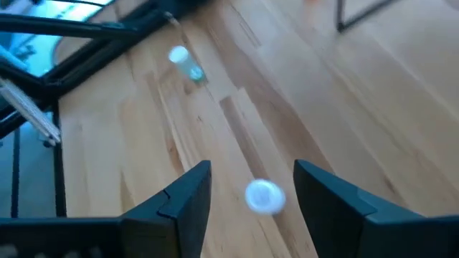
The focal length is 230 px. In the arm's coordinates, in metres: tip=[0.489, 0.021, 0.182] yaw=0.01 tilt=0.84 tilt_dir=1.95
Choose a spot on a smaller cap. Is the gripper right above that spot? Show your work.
Smaller cap: pixel (265, 196)
Where the gripper would land: (302, 205)
Error right in the image ~ -0.028 m
Error up in the image ~ 0.004 m
Image right, in the arm's axes = (cos(yaw), sin(yaw)) = (cos(0.01), sin(0.01)) = (1.000, 0.010)
Image up, in the arm's axes = (-sin(yaw), cos(yaw)) = (-0.010, 1.000)
Move = error right * image right + error up * image up = -0.028 * (1.000, 0.010) + 0.004 * (-0.010, 1.000) = (-0.028, 0.004) m
Goal = tip + move = (0.489, 0.021) + (-0.028, 0.004) = (0.461, 0.025) m
Length of the move = sqrt((-0.028)**2 + 0.004**2) = 0.028 m
Lined up (within 0.02 m)? 0.028 >= 0.02, so no
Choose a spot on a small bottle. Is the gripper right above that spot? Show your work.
Small bottle: pixel (181, 57)
Where the gripper would land: (302, 205)
Error right in the image ~ -0.138 m
Error up in the image ~ 0.197 m
Image right, in the arm's axes = (cos(yaw), sin(yaw)) = (cos(0.01), sin(0.01)) = (1.000, 0.010)
Image up, in the arm's axes = (-sin(yaw), cos(yaw)) = (-0.010, 1.000)
Move = error right * image right + error up * image up = -0.138 * (1.000, 0.010) + 0.197 * (-0.010, 1.000) = (-0.140, 0.196) m
Goal = tip + move = (0.489, 0.021) + (-0.140, 0.196) = (0.349, 0.217) m
Length of the move = sqrt((-0.140)**2 + 0.196**2) = 0.241 m
Lined up (within 0.02 m)? 0.241 >= 0.02, so no
